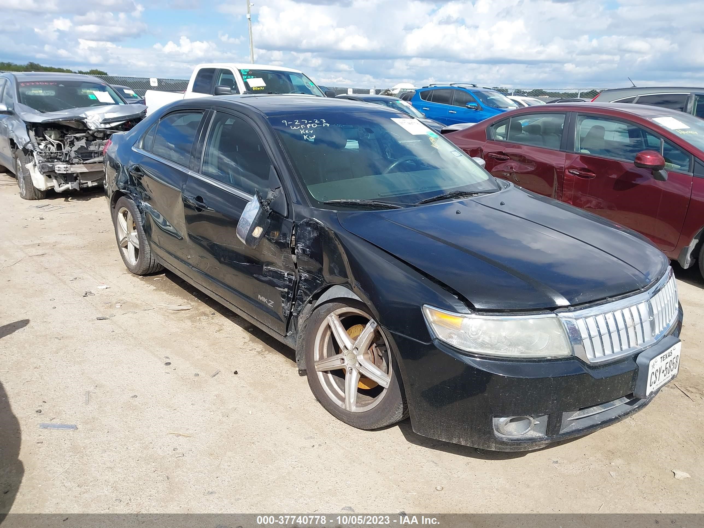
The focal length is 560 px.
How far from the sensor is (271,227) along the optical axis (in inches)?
129

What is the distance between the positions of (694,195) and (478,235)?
323 cm

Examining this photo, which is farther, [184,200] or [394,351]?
[184,200]

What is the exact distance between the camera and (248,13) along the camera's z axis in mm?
21719

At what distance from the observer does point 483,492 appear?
102 inches

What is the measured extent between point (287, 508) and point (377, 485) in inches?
17.0

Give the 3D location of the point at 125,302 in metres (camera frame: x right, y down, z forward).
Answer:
(-1.90, 0.33, 4.74)

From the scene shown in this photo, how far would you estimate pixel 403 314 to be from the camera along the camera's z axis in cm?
254

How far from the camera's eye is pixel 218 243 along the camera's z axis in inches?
147

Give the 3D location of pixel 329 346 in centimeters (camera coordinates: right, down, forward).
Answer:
(-13, 45, 312)

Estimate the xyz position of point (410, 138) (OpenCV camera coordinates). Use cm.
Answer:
(41, -88, 398)

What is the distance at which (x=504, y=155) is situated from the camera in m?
6.47

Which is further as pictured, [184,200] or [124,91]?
[124,91]

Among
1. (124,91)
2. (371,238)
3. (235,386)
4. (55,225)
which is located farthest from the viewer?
(124,91)

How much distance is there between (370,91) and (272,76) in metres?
18.3

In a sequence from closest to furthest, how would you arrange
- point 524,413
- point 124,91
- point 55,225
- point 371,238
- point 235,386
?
1. point 524,413
2. point 371,238
3. point 235,386
4. point 55,225
5. point 124,91

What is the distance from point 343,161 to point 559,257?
143cm

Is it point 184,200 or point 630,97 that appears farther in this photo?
point 630,97

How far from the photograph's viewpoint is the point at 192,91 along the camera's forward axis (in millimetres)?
10977

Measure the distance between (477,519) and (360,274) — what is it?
1207 mm

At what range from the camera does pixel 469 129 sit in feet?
23.2

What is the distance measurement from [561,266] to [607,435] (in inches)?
40.8

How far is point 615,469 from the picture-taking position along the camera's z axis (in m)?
2.75
